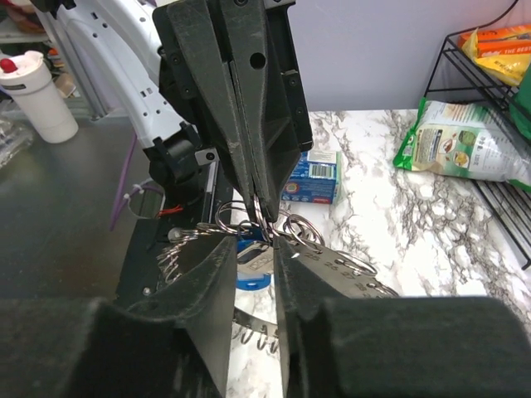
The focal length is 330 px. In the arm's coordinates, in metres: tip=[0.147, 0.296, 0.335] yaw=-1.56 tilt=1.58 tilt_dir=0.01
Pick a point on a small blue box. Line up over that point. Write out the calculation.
Small blue box: pixel (314, 182)
Spot straight below the gripper: (254, 250)
Gap right in the image: about 0.083 m
Gap up in the image: about 0.288 m
Image right, in the arm's axes = (cos(yaw), sin(yaw)) = (cos(-1.56), sin(-1.56)) = (0.011, -1.000)
Image up, in the arm's axes = (-sin(yaw), cos(yaw)) = (1.000, 0.011)
Move = gap right * image right + gap up * image up = 0.083 * (0.011, -1.000) + 0.288 * (1.000, 0.011) = (0.289, -0.080) m
Goal = tip + move = (0.147, 0.296) + (0.289, -0.080) = (0.436, 0.216) m
Length of the move = sqrt(0.289^2 + (-0.080)^2) = 0.300 m
Lined up to begin with (within 0.02 m)? 0.300 >= 0.02, so no
